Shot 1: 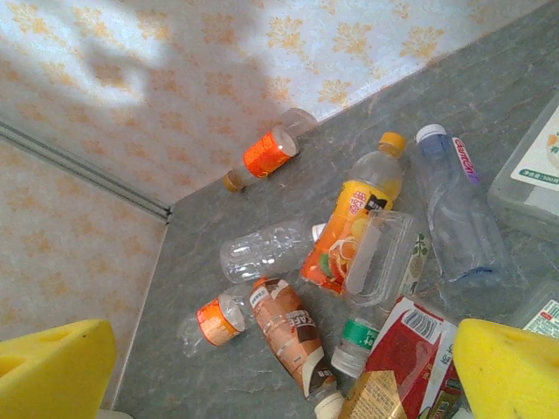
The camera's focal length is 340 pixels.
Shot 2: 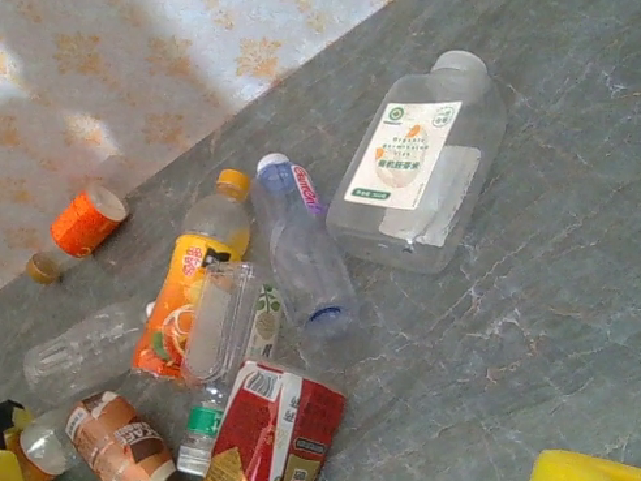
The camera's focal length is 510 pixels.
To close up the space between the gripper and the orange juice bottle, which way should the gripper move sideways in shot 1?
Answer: right
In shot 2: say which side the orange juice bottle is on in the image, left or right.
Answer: left
